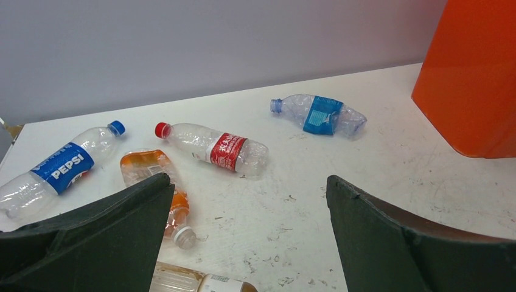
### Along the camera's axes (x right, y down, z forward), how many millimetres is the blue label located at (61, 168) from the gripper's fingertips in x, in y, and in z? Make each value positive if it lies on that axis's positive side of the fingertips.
(-322, 16, 288)

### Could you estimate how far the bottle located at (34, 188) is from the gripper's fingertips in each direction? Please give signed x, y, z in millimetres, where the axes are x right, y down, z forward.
(-352, 46, 270)

